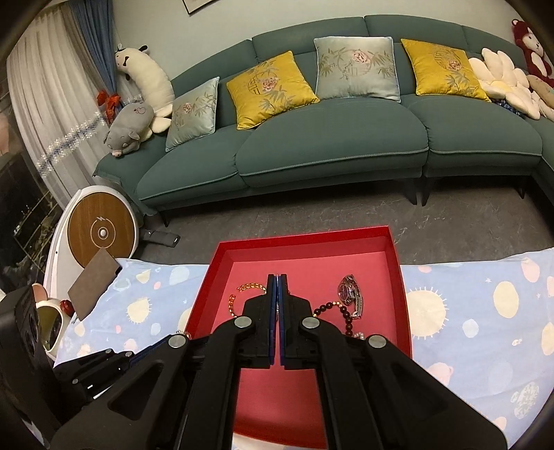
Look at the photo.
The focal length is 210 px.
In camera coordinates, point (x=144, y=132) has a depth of 106.0 centimeters.
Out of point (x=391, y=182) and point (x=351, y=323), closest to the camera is point (x=351, y=323).
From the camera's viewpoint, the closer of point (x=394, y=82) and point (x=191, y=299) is point (x=191, y=299).
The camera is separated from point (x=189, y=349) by 6.4 centimeters.
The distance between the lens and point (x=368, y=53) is 69.0 centimeters.
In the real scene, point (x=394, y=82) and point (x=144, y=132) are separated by 142.1 centimeters, point to point.
